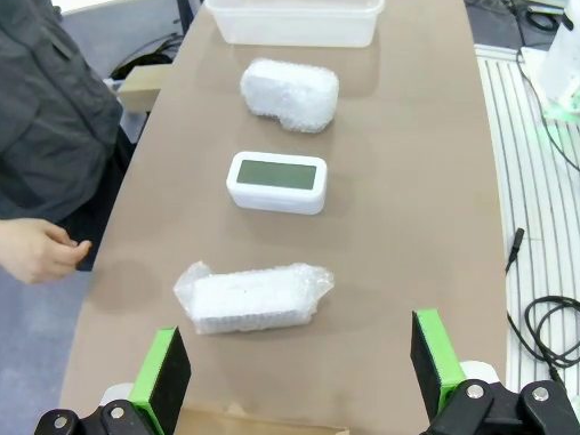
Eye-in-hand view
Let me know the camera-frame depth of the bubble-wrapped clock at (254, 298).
It's about 46.4 centimetres away.
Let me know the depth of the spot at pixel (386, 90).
It's about 68.5 centimetres away.
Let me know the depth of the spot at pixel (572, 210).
It's about 69.2 centimetres away.
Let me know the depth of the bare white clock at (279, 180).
It's about 56.9 centimetres away.
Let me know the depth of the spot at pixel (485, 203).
It's about 57.1 centimetres away.
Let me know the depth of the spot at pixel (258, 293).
It's about 46.5 centimetres away.
